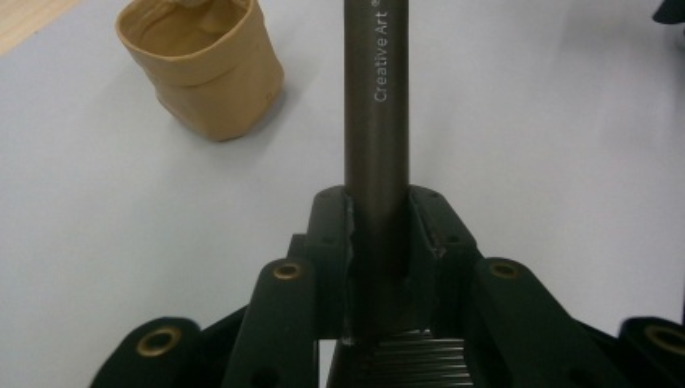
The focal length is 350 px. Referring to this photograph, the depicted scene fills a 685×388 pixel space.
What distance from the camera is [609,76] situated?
290 millimetres

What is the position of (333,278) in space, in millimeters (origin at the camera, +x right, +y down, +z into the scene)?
(-2, 17, 71)

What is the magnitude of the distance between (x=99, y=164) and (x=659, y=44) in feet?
1.523

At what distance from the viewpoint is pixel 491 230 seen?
0.225 m

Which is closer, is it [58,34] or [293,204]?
[293,204]

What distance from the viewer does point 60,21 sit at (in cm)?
28.9

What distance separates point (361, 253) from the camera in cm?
8.4

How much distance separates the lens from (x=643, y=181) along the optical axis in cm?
24.6

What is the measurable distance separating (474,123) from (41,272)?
296mm

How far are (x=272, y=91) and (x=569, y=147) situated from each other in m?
0.219

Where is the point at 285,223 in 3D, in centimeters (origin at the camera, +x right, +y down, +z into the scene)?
(-3.6, 1.9, 22.1)

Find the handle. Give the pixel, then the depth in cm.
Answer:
(377, 122), 8.0 cm

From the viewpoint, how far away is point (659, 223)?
0.232 metres

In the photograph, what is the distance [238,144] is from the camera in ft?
0.803

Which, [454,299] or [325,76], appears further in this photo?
[325,76]

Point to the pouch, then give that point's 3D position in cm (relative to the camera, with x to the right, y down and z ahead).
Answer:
(202, 70), at (-7.4, -6.5, 18.4)

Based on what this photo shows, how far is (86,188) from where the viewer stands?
22.5 centimetres

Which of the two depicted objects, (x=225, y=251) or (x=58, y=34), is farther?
(x=58, y=34)

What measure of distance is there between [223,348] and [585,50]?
365mm
